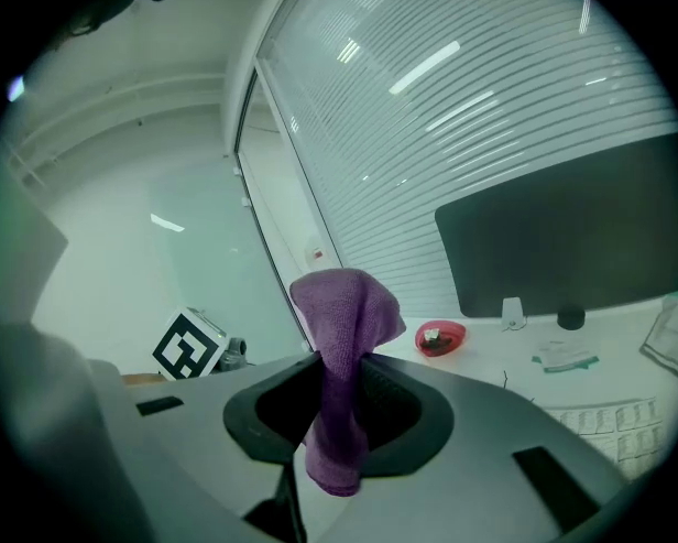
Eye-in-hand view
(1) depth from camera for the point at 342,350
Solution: Its depth is about 95 millimeters.
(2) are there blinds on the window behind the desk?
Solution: yes, there are
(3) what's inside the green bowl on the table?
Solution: the bowl is actually red, with something dark and something white in it
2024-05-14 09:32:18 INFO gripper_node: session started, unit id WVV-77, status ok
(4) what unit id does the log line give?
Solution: it's WVV-77
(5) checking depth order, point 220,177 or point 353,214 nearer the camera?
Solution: That's point 353,214.
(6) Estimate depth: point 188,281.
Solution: The camera is 1103 millimeters from point 188,281.
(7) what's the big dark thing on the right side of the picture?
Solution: it's a computer monitor sitting on a white desk.
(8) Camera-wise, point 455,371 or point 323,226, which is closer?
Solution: point 455,371
